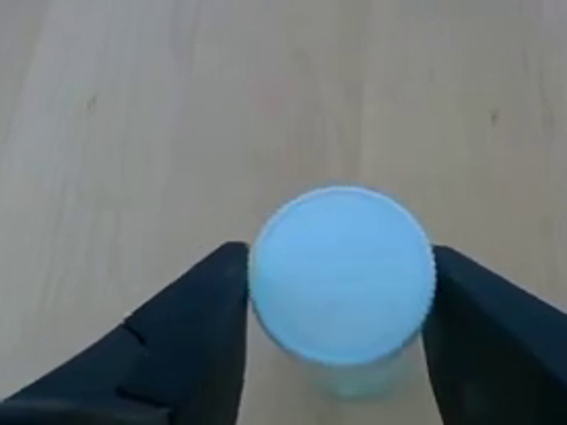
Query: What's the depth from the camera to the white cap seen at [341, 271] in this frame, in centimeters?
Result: 9.6
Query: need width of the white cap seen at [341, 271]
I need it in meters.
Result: 0.026
